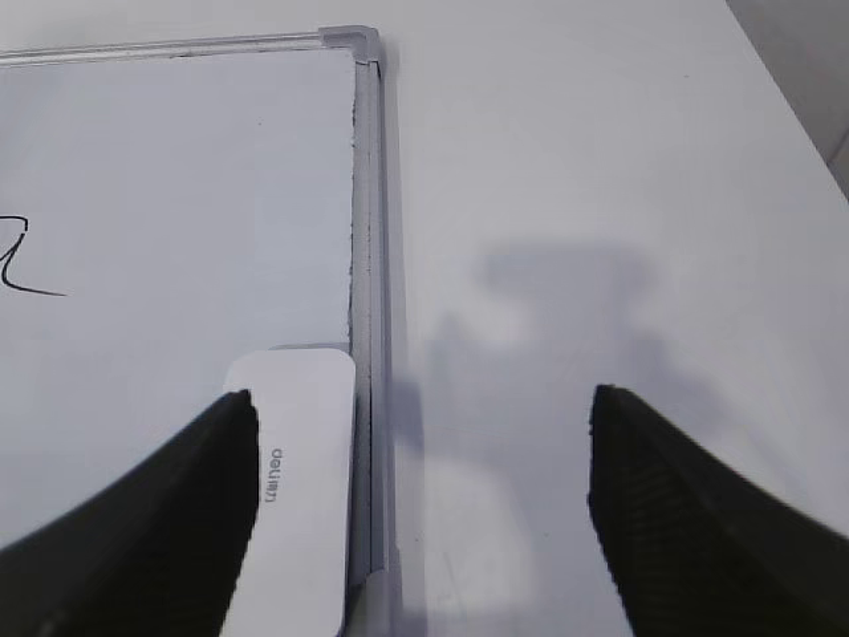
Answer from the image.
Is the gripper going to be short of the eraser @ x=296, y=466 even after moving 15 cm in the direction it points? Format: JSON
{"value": false}

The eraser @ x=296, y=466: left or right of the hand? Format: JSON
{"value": "left"}

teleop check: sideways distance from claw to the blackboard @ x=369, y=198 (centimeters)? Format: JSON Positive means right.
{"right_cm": -2.7}

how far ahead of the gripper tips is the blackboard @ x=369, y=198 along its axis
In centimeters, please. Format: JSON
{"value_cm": 29.5}

